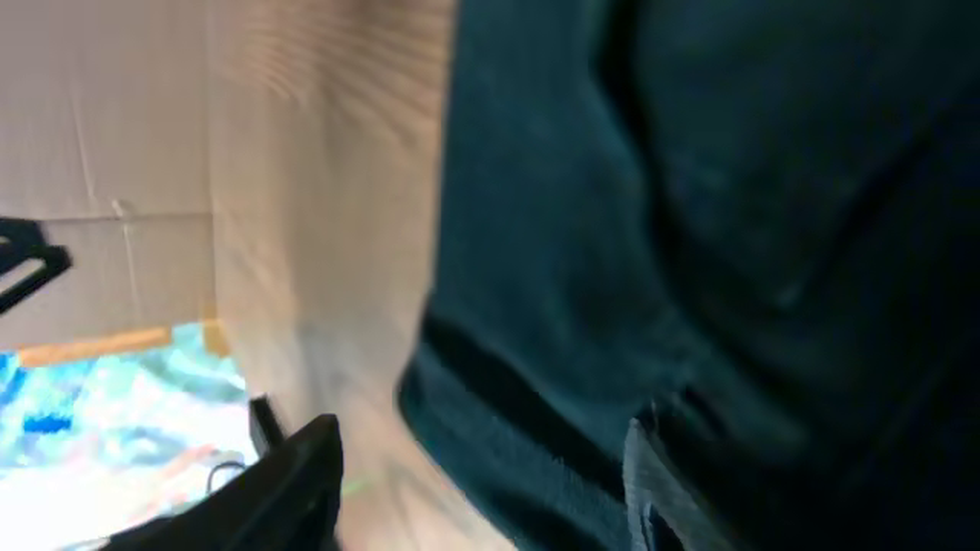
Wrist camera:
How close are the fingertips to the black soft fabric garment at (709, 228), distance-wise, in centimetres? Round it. 9 cm.
